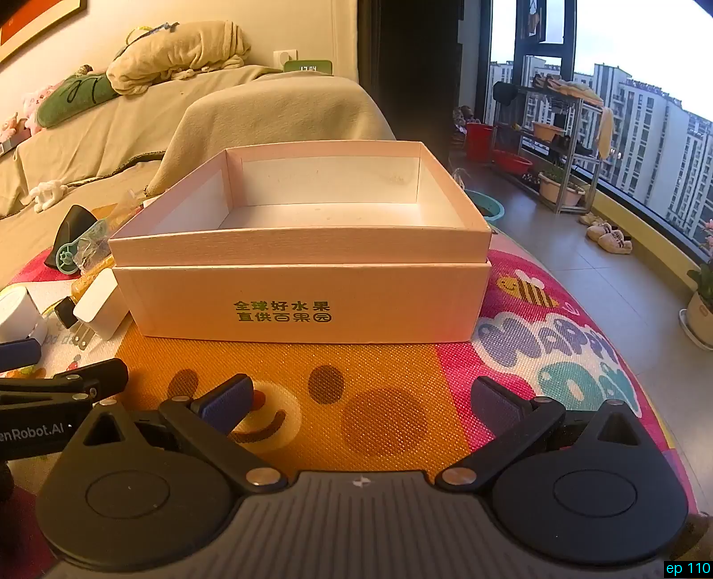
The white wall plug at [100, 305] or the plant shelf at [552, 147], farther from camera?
The plant shelf.

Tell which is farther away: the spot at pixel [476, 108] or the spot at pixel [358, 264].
The spot at pixel [476, 108].

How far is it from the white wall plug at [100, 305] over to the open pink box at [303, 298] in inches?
~5.5 in.

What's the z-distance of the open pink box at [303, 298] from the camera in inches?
~6.2 in.

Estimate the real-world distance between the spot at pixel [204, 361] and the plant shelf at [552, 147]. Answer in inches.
~89.0 in.

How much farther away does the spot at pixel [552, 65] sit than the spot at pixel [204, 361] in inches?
~64.3 in.

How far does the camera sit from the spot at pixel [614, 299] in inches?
~44.2 in.

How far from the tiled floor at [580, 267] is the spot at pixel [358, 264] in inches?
~61.2 in.

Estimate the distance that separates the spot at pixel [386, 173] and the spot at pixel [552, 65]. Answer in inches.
~107.6 in.

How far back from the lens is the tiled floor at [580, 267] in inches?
~51.6 in.

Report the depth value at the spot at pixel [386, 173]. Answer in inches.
~12.2 in.

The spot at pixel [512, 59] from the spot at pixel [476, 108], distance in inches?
~33.2 in.

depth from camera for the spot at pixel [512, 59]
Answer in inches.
~89.4 in.

